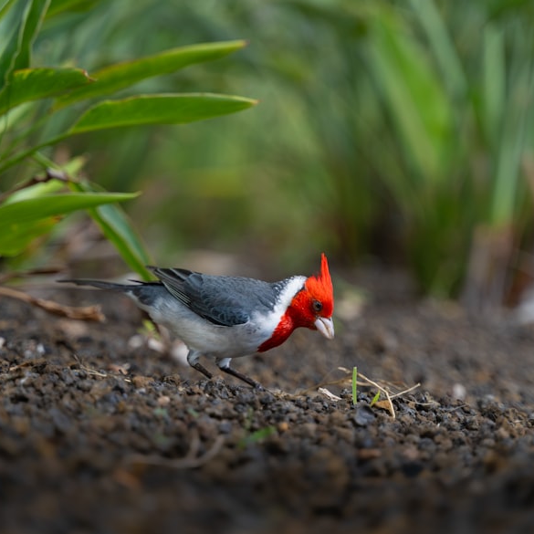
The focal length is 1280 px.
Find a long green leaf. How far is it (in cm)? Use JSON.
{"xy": [18, 214], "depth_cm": 80.7}
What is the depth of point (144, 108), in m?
0.835
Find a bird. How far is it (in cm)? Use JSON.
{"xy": [229, 310], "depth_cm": 86.0}
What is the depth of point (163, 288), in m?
0.900
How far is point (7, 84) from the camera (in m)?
0.825
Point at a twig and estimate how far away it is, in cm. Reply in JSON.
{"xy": [55, 306], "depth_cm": 89.8}
